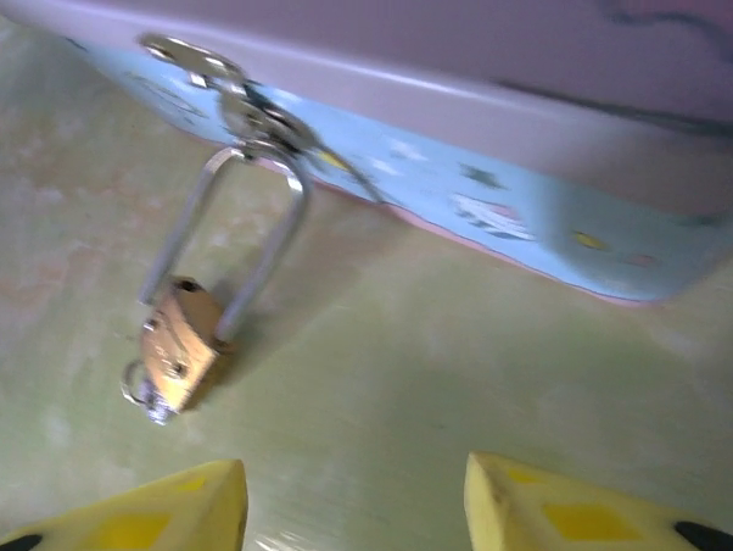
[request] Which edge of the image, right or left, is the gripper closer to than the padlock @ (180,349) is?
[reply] Right
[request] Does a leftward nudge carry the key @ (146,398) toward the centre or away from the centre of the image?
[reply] Away from the centre
